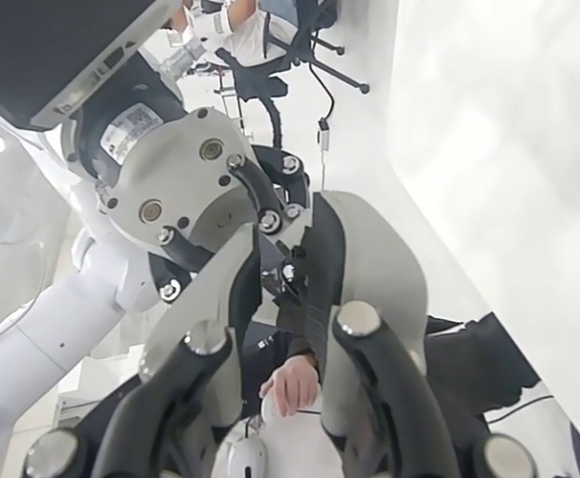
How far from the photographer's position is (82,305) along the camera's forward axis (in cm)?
46.5

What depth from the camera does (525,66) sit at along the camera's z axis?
0.26 metres

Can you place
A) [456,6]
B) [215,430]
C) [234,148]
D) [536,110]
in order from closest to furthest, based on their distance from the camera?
[215,430] < [234,148] < [536,110] < [456,6]

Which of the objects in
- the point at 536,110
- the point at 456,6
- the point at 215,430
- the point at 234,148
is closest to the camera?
the point at 215,430

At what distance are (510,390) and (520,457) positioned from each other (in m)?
0.79

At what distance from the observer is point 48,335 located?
0.45 meters

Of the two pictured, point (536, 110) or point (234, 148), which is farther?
point (536, 110)

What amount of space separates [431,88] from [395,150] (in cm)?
11.5

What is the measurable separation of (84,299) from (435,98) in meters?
0.41

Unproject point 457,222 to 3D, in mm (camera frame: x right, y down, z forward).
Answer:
(145, -16, 374)

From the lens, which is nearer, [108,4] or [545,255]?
[108,4]

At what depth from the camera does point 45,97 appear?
11.3 centimetres

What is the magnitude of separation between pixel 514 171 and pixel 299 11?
2.15 m

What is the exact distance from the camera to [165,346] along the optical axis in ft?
0.30

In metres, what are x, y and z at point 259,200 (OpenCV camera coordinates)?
(-0.013, -0.017, 0.181)

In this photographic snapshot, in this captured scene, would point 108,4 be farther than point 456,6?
No

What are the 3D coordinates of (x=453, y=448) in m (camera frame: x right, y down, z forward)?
(0.026, 0.034, 0.071)

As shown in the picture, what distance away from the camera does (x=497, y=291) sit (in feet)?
1.08

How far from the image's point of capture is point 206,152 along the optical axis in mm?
184

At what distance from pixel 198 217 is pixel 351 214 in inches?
3.34

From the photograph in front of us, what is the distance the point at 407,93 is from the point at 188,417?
0.41m

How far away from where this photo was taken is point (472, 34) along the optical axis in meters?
0.30

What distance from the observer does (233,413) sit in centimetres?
9.4
